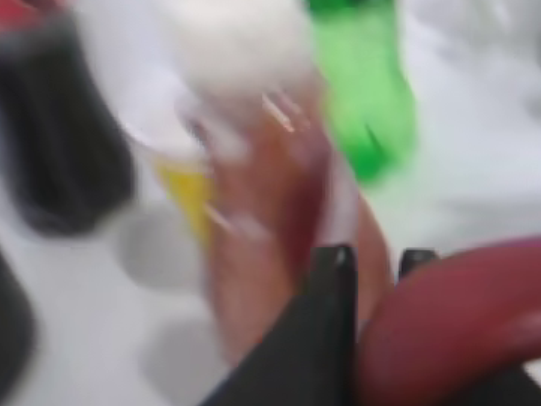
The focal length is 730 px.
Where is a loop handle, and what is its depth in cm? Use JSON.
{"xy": [508, 292], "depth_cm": 7.3}
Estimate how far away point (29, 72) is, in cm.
31.9
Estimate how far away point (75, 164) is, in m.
0.346
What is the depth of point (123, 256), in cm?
34.7
